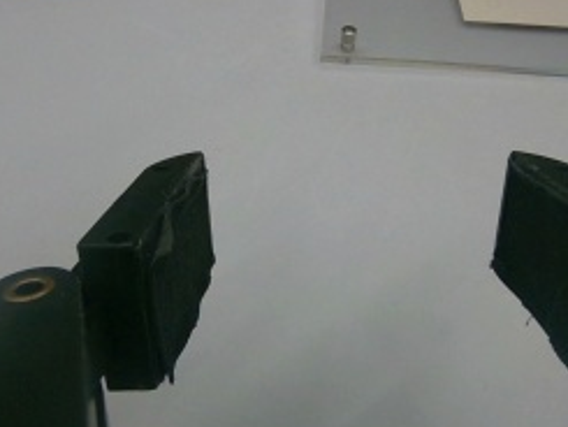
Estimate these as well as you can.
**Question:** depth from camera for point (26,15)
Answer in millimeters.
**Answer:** 320 mm.

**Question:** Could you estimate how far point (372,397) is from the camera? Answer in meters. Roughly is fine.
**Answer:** 0.15 m.

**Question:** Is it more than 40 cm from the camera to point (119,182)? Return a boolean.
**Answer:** False

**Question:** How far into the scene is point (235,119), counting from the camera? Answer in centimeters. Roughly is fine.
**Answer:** 24 cm.

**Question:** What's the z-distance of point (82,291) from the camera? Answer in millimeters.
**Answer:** 76 mm.

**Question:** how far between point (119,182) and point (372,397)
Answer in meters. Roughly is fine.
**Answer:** 0.13 m.

